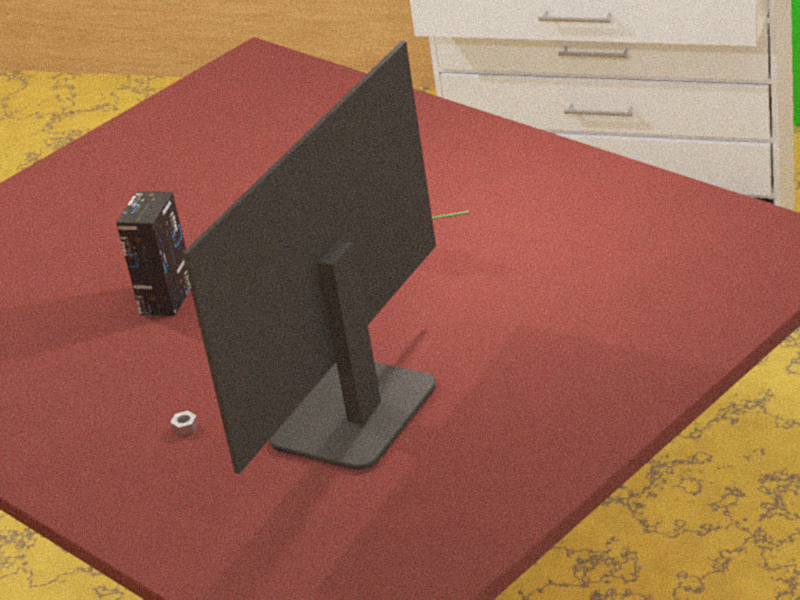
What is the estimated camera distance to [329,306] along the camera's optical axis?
2530mm

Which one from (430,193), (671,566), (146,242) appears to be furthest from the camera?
(671,566)

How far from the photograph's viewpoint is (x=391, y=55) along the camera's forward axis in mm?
2577

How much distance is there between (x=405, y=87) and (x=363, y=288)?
287mm

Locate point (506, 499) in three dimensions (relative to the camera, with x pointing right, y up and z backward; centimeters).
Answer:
(14.0, -26.3, -247.7)

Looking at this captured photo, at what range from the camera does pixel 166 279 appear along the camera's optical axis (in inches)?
114.16

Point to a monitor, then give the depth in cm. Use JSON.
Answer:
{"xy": [319, 282], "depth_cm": 251.2}

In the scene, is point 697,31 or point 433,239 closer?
point 433,239

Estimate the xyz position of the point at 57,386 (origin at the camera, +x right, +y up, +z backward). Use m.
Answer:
(-0.514, -0.130, -2.825)

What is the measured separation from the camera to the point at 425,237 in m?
2.76

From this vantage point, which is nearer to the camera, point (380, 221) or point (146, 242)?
point (380, 221)

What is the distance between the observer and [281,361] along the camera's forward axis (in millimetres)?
2460

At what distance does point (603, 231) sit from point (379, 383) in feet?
1.63

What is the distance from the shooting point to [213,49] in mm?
5499

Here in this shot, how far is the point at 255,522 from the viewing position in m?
2.51

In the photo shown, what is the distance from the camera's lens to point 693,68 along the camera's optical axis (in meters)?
4.20

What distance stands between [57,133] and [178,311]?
2.59m

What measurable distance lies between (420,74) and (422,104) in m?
1.95
